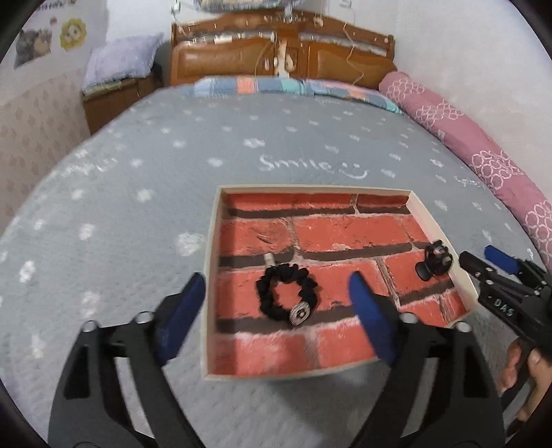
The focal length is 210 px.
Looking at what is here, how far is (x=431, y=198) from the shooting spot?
385mm

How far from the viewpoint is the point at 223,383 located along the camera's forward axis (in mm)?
145

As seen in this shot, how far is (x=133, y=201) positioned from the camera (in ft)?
1.02

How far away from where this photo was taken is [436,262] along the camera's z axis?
218 millimetres

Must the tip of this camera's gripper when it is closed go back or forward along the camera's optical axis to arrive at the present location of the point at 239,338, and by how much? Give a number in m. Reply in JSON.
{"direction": "forward", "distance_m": 0.047}

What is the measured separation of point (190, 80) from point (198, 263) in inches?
60.57

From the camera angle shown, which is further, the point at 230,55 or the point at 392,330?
the point at 230,55

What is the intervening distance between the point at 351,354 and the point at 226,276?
157 mm

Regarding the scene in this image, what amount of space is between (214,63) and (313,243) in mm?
1530

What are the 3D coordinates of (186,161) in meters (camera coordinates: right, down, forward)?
(-0.193, -0.124, 0.417)

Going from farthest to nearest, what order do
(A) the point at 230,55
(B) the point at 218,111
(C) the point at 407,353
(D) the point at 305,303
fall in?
(A) the point at 230,55
(B) the point at 218,111
(D) the point at 305,303
(C) the point at 407,353

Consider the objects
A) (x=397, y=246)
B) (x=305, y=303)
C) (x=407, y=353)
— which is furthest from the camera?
(x=397, y=246)

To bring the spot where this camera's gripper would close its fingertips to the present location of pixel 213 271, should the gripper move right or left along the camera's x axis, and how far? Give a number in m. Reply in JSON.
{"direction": "left", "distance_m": 0.065}

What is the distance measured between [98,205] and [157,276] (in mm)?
227

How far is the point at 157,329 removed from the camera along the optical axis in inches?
2.57

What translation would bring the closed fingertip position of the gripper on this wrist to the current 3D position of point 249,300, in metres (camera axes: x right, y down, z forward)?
(-0.027, 0.049, 0.078)

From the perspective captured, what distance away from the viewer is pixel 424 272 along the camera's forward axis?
0.24m

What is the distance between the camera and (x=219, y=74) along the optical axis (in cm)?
121.2

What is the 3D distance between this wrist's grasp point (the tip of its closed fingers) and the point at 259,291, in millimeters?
86

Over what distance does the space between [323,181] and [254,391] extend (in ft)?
1.14

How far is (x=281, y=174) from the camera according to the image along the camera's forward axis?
0.40 m

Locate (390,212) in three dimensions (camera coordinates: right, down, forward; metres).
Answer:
(0.195, -0.012, 0.330)

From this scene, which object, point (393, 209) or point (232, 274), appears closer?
point (232, 274)

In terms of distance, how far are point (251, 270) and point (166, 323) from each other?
16.8 cm

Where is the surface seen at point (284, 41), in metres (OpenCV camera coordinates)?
(0.062, -1.294, 1.150)

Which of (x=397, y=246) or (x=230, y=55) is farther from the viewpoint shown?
(x=230, y=55)

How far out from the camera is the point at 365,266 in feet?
0.82
